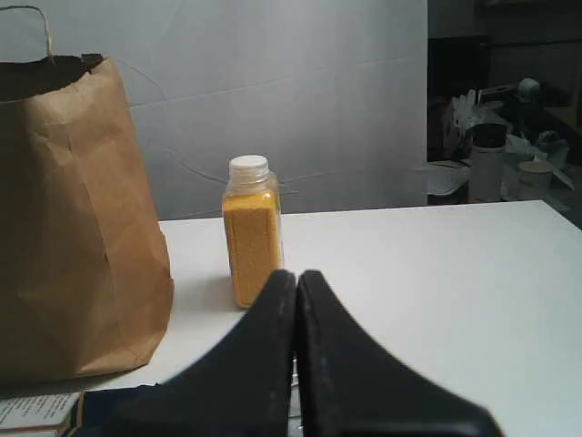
The brown paper bag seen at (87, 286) is positioned to the gripper's left.
The along-axis distance from the fingertips to the brown paper bag works out to 22 cm.
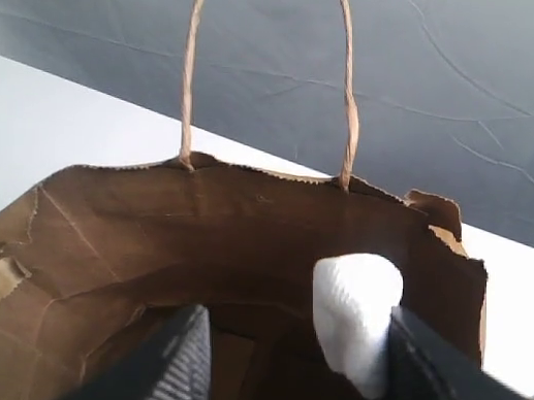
The brown paper bag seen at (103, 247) is positioned to the gripper's left.
The along-axis distance from the fingertips to the brown paper bag works out to 16 cm.
